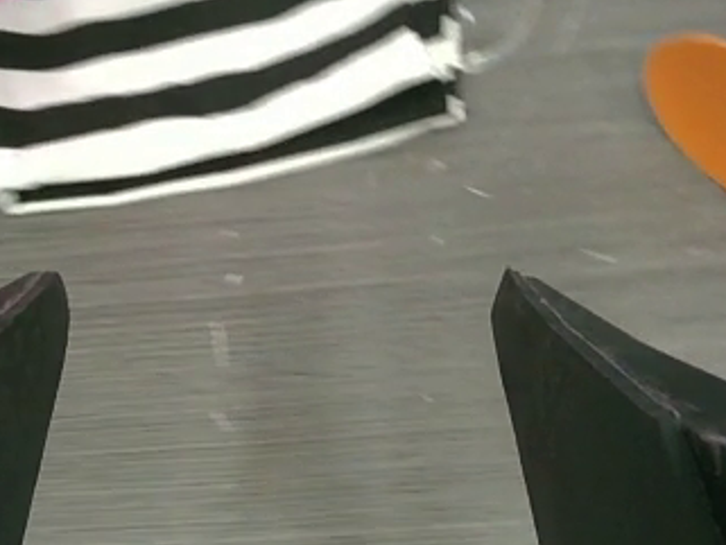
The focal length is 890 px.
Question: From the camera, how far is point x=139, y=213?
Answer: about 0.33m

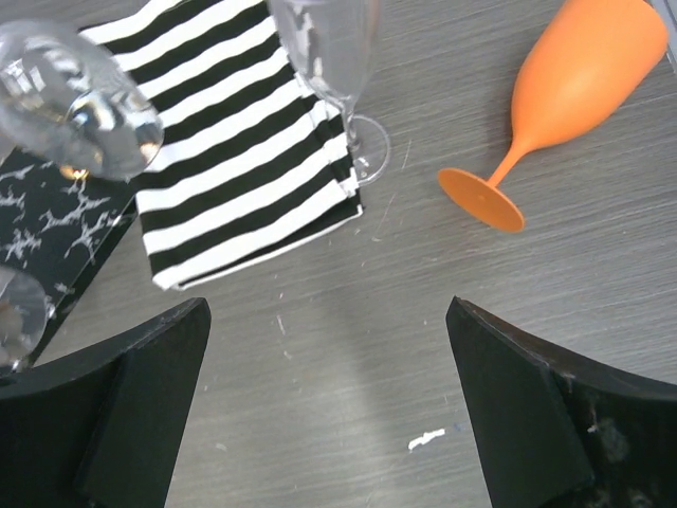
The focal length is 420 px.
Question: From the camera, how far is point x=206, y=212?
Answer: about 0.37m

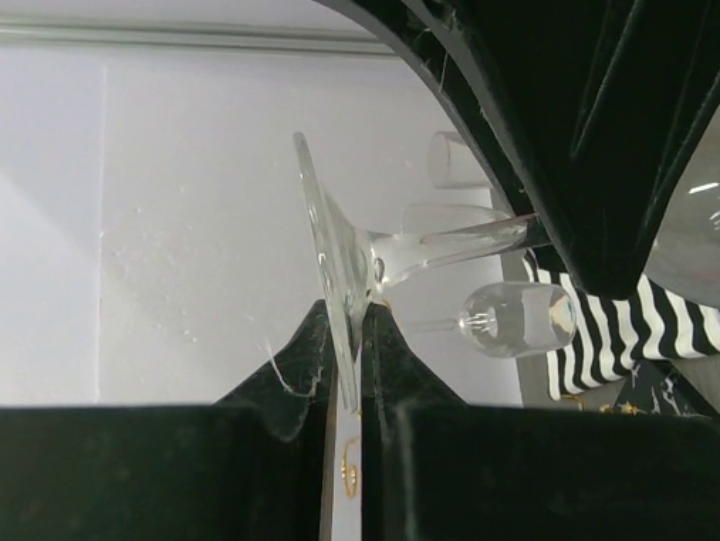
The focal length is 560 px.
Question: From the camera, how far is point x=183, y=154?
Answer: about 0.80m

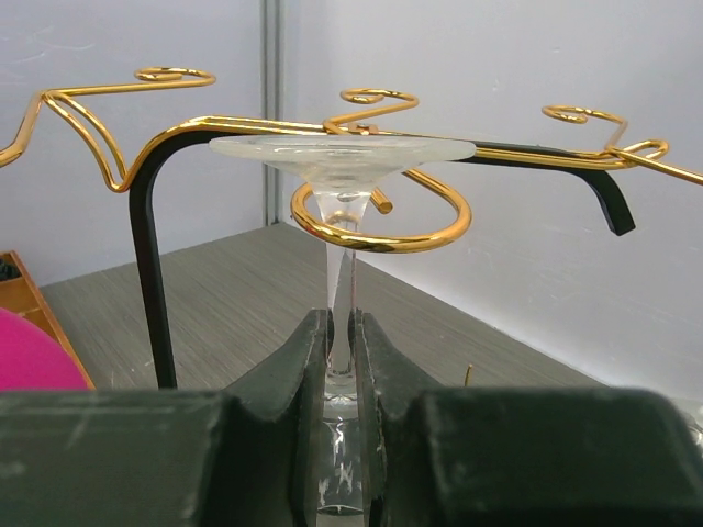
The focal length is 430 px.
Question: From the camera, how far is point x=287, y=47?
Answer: about 0.73m

